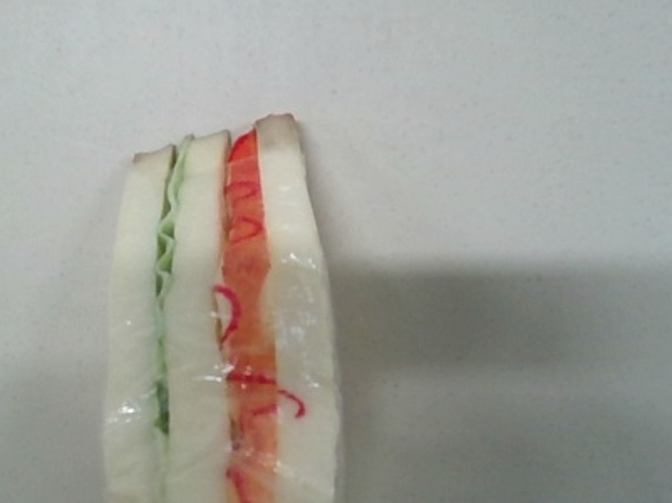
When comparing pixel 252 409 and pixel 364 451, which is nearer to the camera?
pixel 252 409

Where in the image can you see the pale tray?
[580, 151]

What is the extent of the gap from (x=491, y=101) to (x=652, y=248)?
0.06 meters

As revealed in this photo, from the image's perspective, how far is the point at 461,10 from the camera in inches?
7.35

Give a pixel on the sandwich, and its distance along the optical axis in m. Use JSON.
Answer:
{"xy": [223, 404], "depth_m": 0.123}

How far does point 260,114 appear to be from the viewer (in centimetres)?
18.8

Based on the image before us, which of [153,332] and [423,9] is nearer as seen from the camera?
[153,332]

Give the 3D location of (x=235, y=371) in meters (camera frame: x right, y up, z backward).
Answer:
(-0.020, -0.024, -0.126)

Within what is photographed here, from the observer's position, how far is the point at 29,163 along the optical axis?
187 mm

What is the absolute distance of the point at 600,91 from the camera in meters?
0.19

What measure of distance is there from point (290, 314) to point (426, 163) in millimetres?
78

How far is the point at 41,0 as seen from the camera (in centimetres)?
18.2

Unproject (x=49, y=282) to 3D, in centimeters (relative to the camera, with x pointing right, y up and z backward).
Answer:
(-8.7, -0.9, -19.2)

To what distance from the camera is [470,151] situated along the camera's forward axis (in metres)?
0.19

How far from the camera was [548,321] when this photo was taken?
0.648 feet

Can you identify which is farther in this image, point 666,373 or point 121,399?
point 666,373

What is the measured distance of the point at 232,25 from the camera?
0.607 ft

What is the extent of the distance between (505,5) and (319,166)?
0.216 feet
